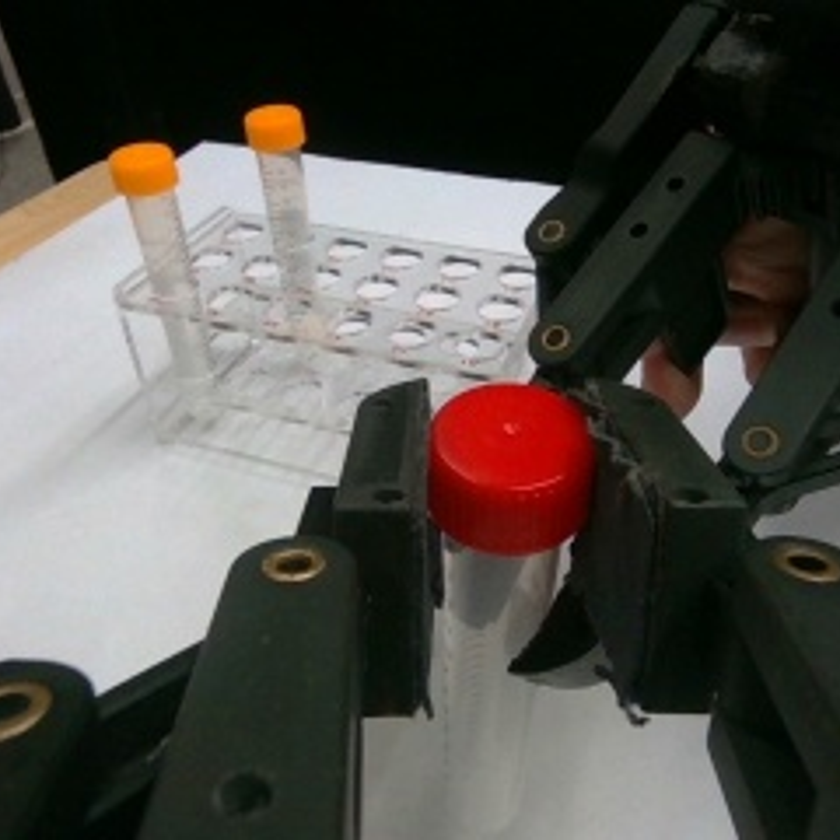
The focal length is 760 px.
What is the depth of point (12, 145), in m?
2.29
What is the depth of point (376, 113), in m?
1.08
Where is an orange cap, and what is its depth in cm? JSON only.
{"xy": [271, 124], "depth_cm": 27.9}
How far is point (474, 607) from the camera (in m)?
0.10
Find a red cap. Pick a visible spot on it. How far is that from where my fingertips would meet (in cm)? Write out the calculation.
Where the fingertips would meet: pixel (498, 472), depth ≈ 11.4 cm
Red cap: pixel (509, 435), depth ≈ 8.6 cm
Ahead = object depth − fingertip depth = 8.6 − 11.4 = -2.8 cm
Right of the fingertips ≈ -0.1 cm
Down from the fingertips ≈ -0.6 cm
Distance = √(ahead² + right² + down²) = √((-2.8)² + (-0.1)² + (-0.6)²) = 2.9 cm
